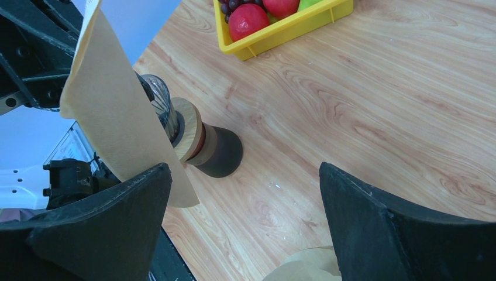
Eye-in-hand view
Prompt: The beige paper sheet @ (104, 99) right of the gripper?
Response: No

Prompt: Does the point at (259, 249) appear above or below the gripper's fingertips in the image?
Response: Below

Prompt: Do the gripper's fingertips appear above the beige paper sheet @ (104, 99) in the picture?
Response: No

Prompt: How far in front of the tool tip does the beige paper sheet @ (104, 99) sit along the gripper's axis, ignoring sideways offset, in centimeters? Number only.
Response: 0.9

